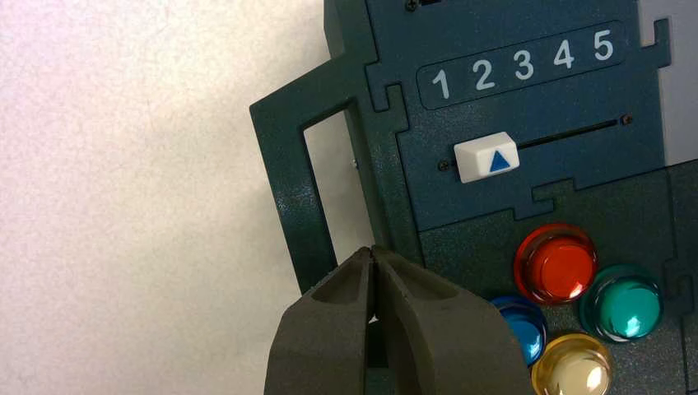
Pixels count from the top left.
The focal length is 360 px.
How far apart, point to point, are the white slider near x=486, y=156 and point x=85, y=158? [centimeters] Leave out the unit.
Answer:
21.5
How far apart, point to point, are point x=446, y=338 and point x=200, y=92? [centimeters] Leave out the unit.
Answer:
18.9
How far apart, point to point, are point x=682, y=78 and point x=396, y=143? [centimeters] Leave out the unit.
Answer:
11.0
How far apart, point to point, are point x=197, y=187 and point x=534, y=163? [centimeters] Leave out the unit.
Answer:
17.8
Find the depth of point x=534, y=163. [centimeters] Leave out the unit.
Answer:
13.2
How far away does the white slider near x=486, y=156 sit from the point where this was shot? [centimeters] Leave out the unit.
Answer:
11.6
